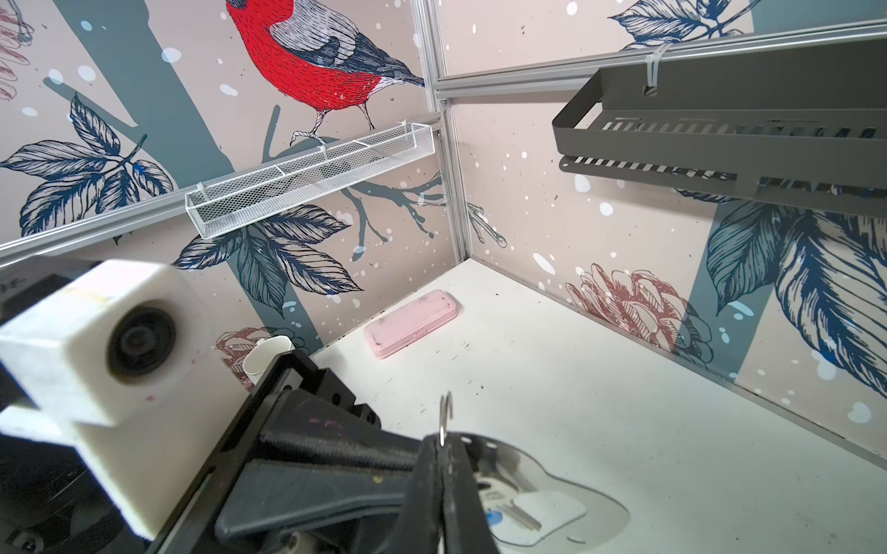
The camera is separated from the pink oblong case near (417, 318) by 68.8 cm.
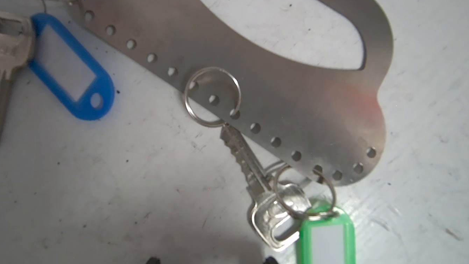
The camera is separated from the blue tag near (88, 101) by 9.8 cm.
